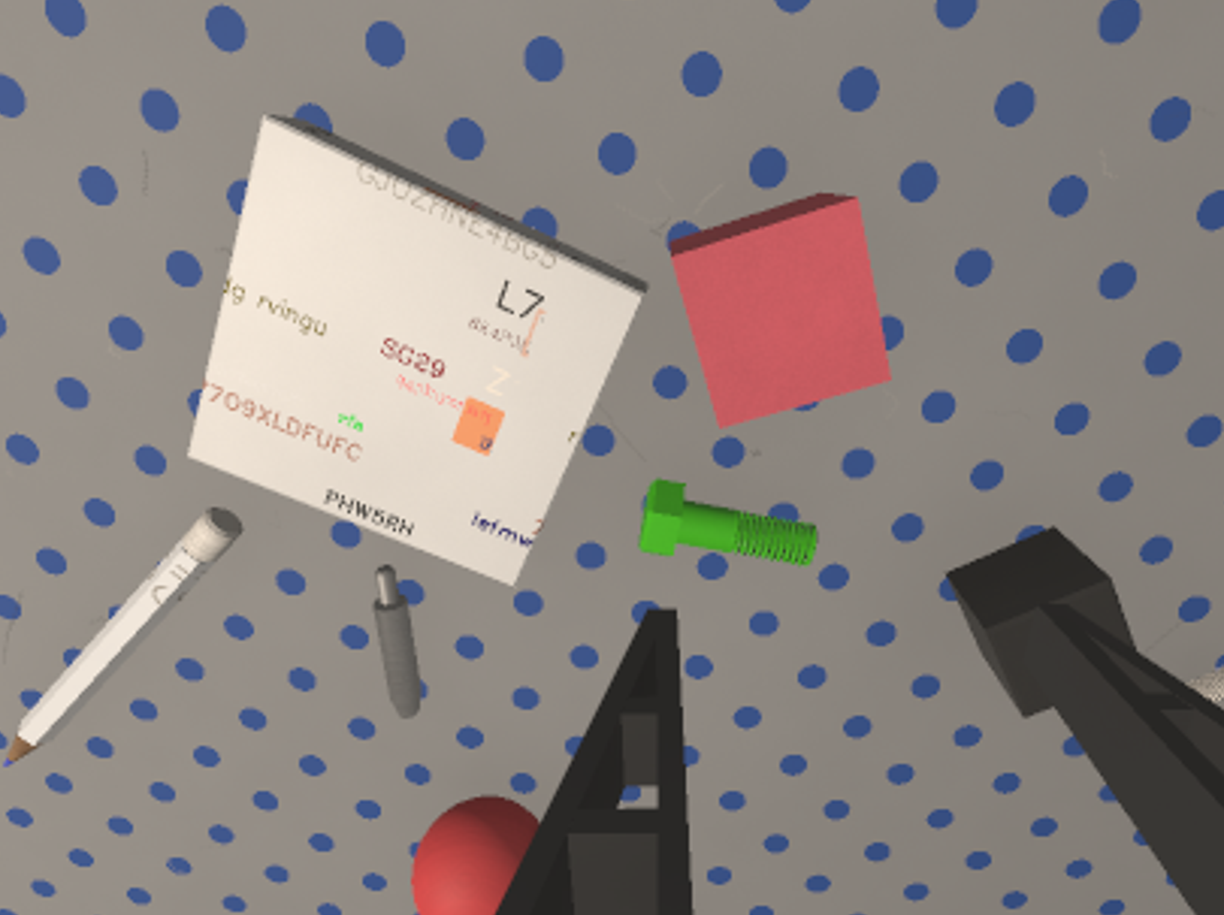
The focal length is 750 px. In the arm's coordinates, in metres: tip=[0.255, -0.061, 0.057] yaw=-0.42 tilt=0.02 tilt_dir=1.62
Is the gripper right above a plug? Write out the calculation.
Plug: pixel (397, 644)
Spot straight below the gripper: (779, 455)
Offset right in the picture ~ -0.108 m
Offset up in the picture ~ -0.053 m
Picture right, in the arm's axes = (cos(yaw), sin(yaw)) = (cos(-0.42), sin(-0.42)) = (0.913, -0.408)
Picture up, in the arm's axes = (-sin(yaw), cos(yaw)) = (0.408, 0.913)
Move = offset right * picture right + offset up * picture up = -0.108 * (0.913, -0.408) + (-0.053) * (0.408, 0.913) = (-0.120, -0.004) m
New position = tip + move = (0.255, -0.061) + (-0.120, -0.004) = (0.135, -0.065) m
Distance to move = sqrt((-0.120)**2 + (-0.004)**2) = 0.120 m
Lined up (within 0.02 m)? 0.120 >= 0.02, so no
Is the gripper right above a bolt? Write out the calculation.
Bolt: pixel (720, 529)
Spot straight below the gripper: (779, 455)
Offset right in the picture ~ -0.015 m
Offset up in the picture ~ -0.015 m
Picture right, in the arm's axes = (cos(yaw), sin(yaw)) = (cos(-0.42), sin(-0.42)) = (0.913, -0.408)
Picture up, in the arm's axes = (-sin(yaw), cos(yaw)) = (0.408, 0.913)
Move = offset right * picture right + offset up * picture up = -0.015 * (0.913, -0.408) + (-0.015) * (0.408, 0.913) = (-0.020, -0.008) m
New position = tip + move = (0.255, -0.061) + (-0.020, -0.008) = (0.235, -0.069) m
Distance to move = sqrt((-0.020)**2 + (-0.008)**2) = 0.022 m
Lined up (within 0.02 m)? 0.022 >= 0.02, so no
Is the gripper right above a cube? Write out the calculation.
Cube: pixel (1010, 602)
Spot straight below the gripper: (779, 455)
Offset right in the picture ~ 0.056 m
Offset up in the picture ~ -0.031 m
Picture right, in the arm's axes = (cos(yaw), sin(yaw)) = (cos(-0.42), sin(-0.42)) = (0.913, -0.408)
Picture up, in the arm's axes = (-sin(yaw), cos(yaw)) = (0.408, 0.913)
Move = offset right * picture right + offset up * picture up = 0.056 * (0.913, -0.408) + (-0.031) * (0.408, 0.913) = (0.038, -0.051) m
New position = tip + move = (0.255, -0.061) + (0.038, -0.051) = (0.293, -0.112) m
Distance to move = sqrt(0.038**2 + (-0.051)**2) = 0.064 m
Lined up (within 0.02 m)? 0.064 >= 0.02, so no
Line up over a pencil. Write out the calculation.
Pencil: pixel (128, 629)
Spot straight below the gripper: (779, 455)
Offset right in the picture ~ -0.184 m
Offset up in the picture ~ -0.047 m
Picture right, in the arm's axes = (cos(yaw), sin(yaw)) = (cos(-0.42), sin(-0.42)) = (0.913, -0.408)
Picture up, in the arm's axes = (-sin(yaw), cos(yaw)) = (0.408, 0.913)
Move = offset right * picture right + offset up * picture up = -0.184 * (0.913, -0.408) + (-0.047) * (0.408, 0.913) = (-0.187, 0.032) m
New position = tip + move = (0.255, -0.061) + (-0.187, 0.032) = (0.068, -0.029) m
Distance to move = sqrt((-0.187)**2 + 0.032**2) = 0.190 m
Lined up before the move (within 0.02 m)? 0.190 >= 0.02, so no
